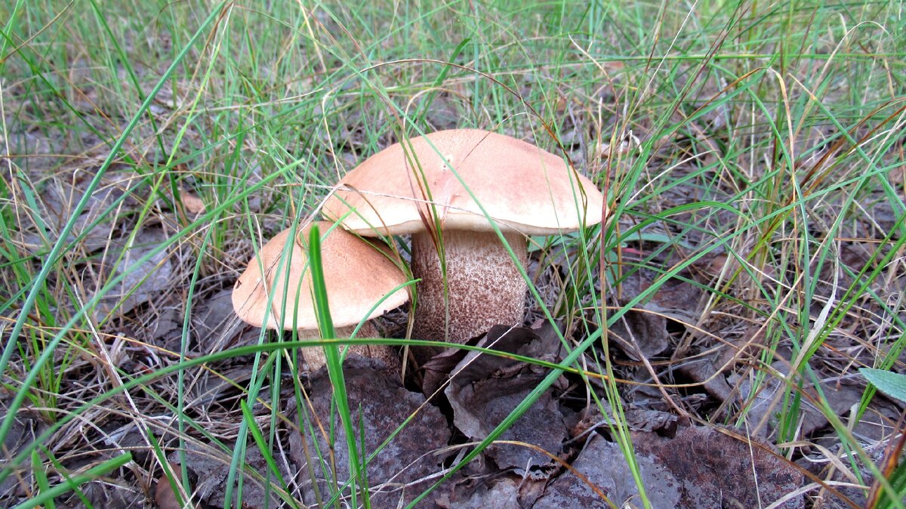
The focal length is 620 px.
How far do you reckon the dead leaf at (x=376, y=428) is from the mushroom at (x=462, y=219)? Report lengths in cm. Round it. approx 9 cm
Can you tell how far the mushroom at (x=462, y=219) is from the camera? Report lengths in cm. Round it. Its depth is about 23 cm.
Estimate depth: the speckled stem at (x=467, y=285). Report lengths in cm. Round it. The depth is 27 cm.
What is the true 3D distance from the spot at pixel (x=498, y=197) to the speckled stem at (x=467, y=285)? Report lengths in cm. Round it. That's roughly 6 cm.
